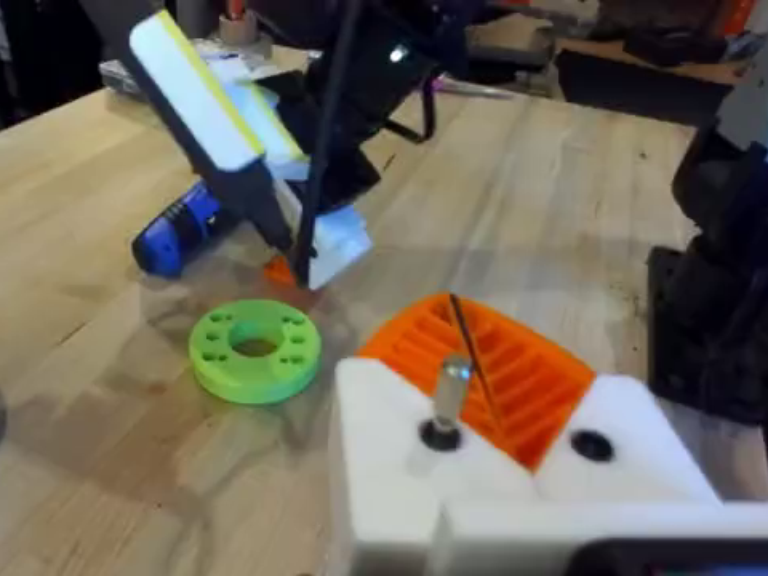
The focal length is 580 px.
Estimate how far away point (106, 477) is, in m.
0.33
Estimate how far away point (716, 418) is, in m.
0.39
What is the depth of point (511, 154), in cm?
71.3
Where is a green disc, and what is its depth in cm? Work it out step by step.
Pixel: (256, 343)
Edge pixels: (189, 352), (319, 352)
Span in the image = 319 - 189 = 130 px
Real span ≈ 8.5 cm
Distance from the camera = focal length × real span / span in the image = 580 × 8.5 / 130 = 37.9 cm
